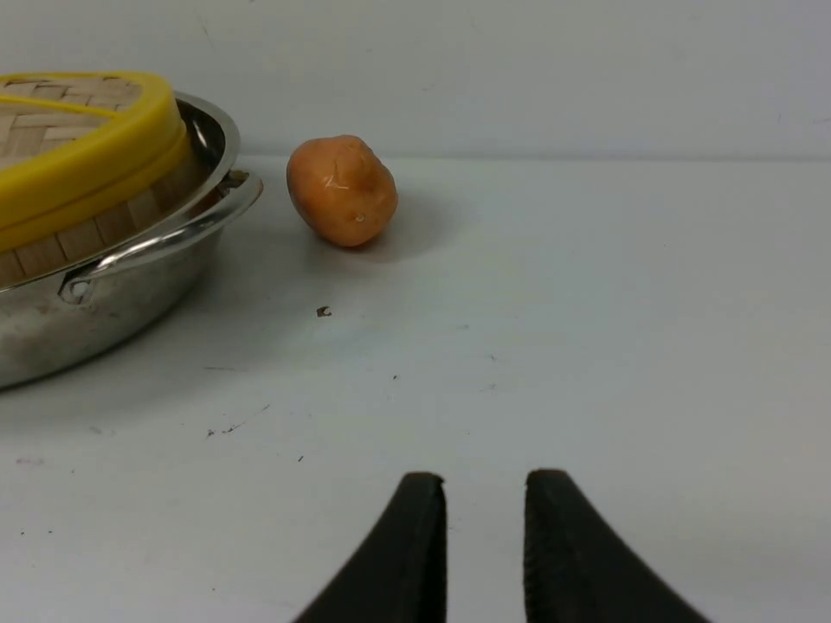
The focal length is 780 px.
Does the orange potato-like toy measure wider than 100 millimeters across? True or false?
False
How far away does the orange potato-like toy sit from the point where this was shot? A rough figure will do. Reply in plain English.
444 millimeters from the camera.
